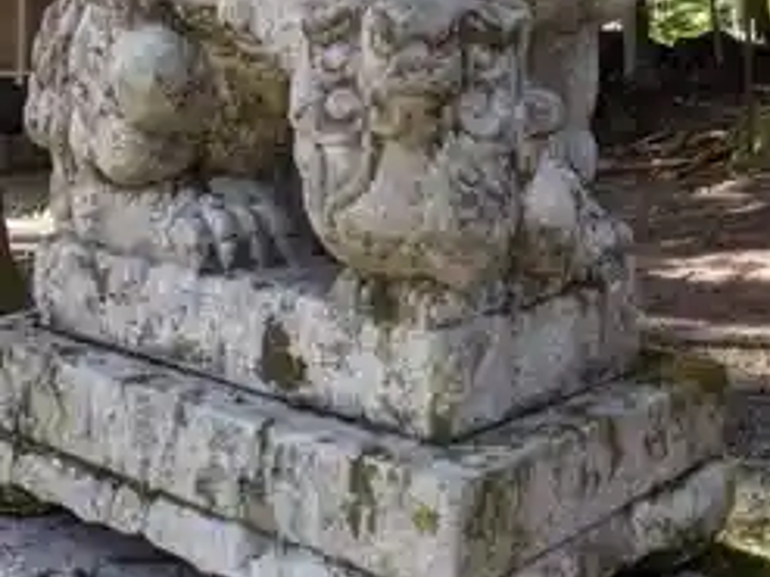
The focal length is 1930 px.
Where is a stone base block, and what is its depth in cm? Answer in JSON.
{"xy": [347, 338], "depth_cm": 193.2}
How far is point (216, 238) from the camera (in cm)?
209.4
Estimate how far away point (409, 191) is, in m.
1.836
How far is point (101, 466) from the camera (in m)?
2.094
